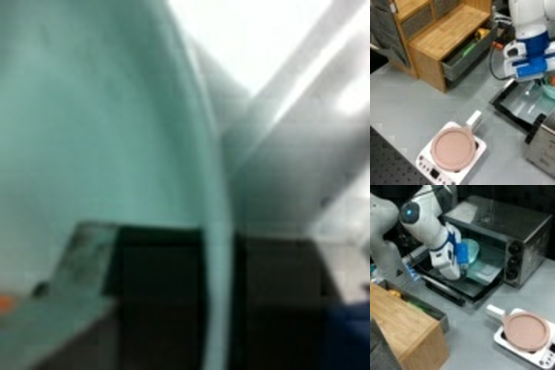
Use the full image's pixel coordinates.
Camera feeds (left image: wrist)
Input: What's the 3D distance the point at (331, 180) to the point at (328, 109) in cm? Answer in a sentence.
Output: That's roughly 1.3 cm.
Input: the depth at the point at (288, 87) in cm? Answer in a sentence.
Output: I'd estimate 8.8 cm.
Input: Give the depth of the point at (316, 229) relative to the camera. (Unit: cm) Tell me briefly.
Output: 9.0 cm.
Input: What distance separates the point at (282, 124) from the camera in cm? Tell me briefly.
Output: 8.8 cm or so.
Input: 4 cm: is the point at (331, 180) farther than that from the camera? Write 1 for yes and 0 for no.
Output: 1
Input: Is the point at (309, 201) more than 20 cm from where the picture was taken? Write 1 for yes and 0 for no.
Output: 0
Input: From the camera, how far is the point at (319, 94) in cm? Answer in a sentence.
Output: Its depth is about 8.7 cm.
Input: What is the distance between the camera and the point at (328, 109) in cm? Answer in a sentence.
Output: The depth is 8.7 cm.
